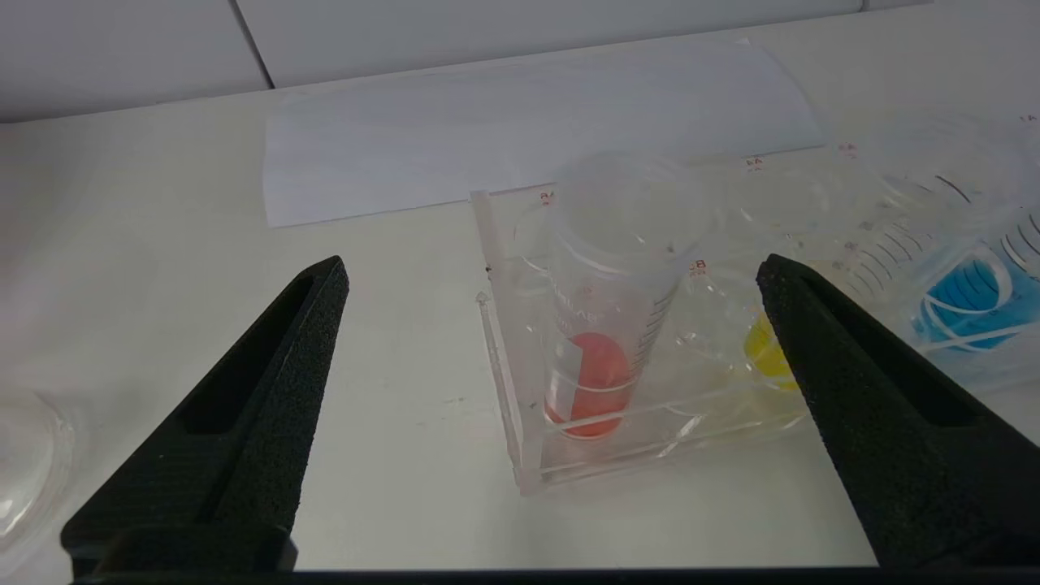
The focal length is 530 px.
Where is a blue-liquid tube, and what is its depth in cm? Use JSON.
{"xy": [980, 305], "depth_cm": 17.0}
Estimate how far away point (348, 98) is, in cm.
30.5
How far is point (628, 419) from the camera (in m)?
0.203
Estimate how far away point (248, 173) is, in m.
0.280
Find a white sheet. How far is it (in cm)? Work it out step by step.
Position in the image: (387, 145)
Edges: (265, 161), (796, 85)
Size in the image = √((796 − 265)² + (161 − 85)²) = 536 px
Physical size ≈ 30.8 cm
Distance = focal length × physical size / size in the image = 530 × 30.8 / 536 = 30.5 cm
